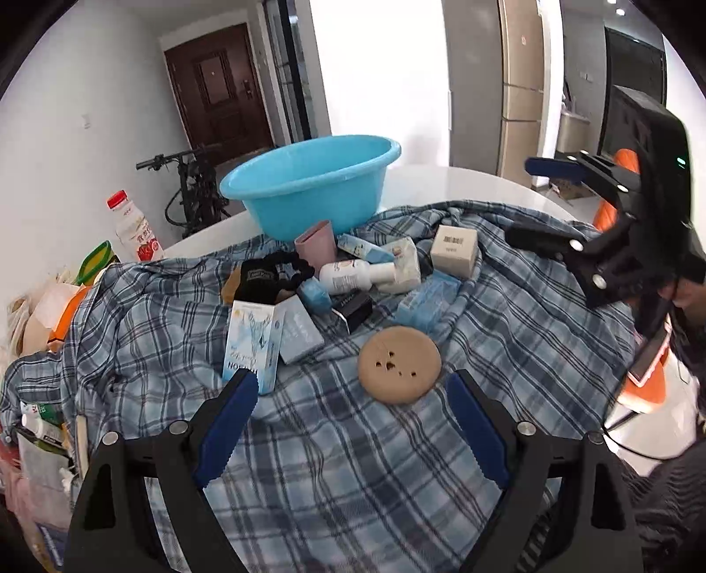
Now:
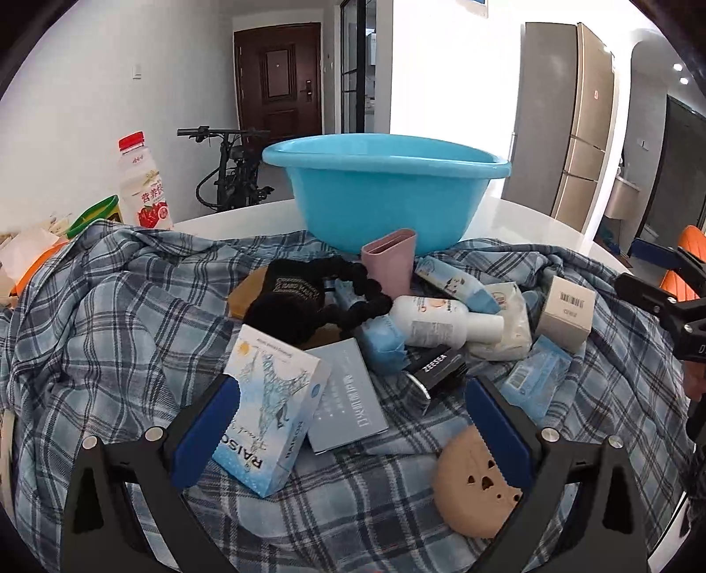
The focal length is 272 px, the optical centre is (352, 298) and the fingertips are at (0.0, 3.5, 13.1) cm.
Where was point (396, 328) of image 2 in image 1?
[319, 284]
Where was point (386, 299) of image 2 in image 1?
[312, 269]
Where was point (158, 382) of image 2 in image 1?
[191, 348]
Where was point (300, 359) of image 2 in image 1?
[266, 308]
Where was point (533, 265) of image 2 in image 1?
[427, 220]
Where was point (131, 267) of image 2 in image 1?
[148, 290]
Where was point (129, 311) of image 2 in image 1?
[161, 315]
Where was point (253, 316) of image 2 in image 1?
[238, 295]
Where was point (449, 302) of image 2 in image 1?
[354, 261]
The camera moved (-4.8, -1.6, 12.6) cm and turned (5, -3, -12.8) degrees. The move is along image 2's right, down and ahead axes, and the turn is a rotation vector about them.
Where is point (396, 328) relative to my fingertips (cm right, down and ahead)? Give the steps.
Same point in image 1: (319, 284)
Lens distortion: small
With the camera's turn undone = (319, 284) rotated by (-5, 3, 12.8) degrees = (335, 302)
Shift in x = 335 - 396 = -61 px
Pixels from centre = 335 - 352 = -17 px
Depth = (focal length * move right - pixels from centre * move ahead) / shift = (272 * (-4.8) - (-17) * 12.6) / (-61) = (-1305.6 - (-214.2)) / (-61) = -1091.4 / (-61) = 17.9 cm
Right of the camera = (x - centre x) * depth / focal length = (396 - 352) * 17.9 / 272 = 2.9 cm
Down from the camera = (y - centre y) * depth / focal length = (328 - 298) * 17.9 / 272 = 2.0 cm
Offset = (right, down, depth) - fingertips = (2.9, 2.0, 17.9) - (0.0, 3.5, 13.1) = (2.9, -1.5, 4.8) cm
Between the fingers? no
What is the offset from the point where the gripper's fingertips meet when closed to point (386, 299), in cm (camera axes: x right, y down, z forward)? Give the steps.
Same point in image 1: (312, 269)
Lens distortion: small
With the camera's turn undone = (312, 269) rotated by (-5, 3, 12.8) degrees = (331, 286)
Shift in x = 331 - 386 = -55 px
Pixels from centre = 331 - 352 = -21 px
Depth = (focal length * move right - pixels from centre * move ahead) / shift = (272 * (-4.8) - (-21) * 12.6) / (-55) = (-1305.6 - (-264.6)) / (-55) = -1041 / (-55) = 18.9 cm
Right of the camera = (x - centre x) * depth / focal length = (386 - 352) * 18.9 / 272 = 2.4 cm
Down from the camera = (y - centre y) * depth / focal length = (299 - 298) * 18.9 / 272 = 0.1 cm
Offset = (right, down, depth) - fingertips = (2.4, 0.1, 18.9) - (0.0, 3.5, 13.1) = (2.4, -3.4, 5.8) cm
Between the fingers? no
